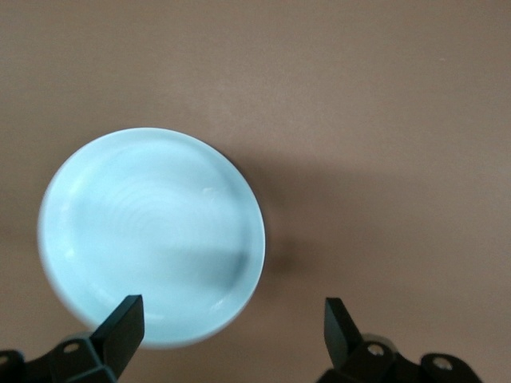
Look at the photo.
> Which ways, and how much each, should the gripper shift so its fingertips land on the light-blue plate near (148, 215), in cm? Round it. Leave out the unit. Count right and down and forward as positive.
-8, -3, 11
